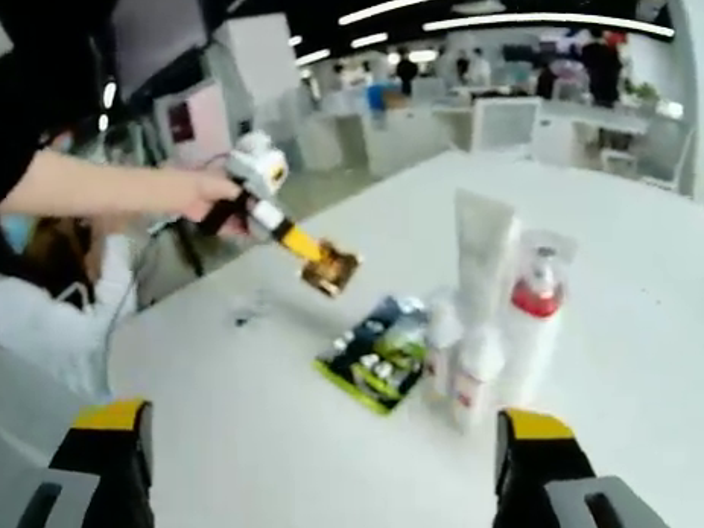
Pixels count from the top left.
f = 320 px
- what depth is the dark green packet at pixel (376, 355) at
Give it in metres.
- 0.352 m from the camera.
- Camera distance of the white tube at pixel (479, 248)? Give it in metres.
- Around 0.235 m.
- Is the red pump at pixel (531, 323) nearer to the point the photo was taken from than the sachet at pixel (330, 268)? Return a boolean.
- true
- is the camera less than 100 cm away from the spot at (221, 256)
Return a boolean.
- false
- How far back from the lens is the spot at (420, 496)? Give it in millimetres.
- 208 mm.
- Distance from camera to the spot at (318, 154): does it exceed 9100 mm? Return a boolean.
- false
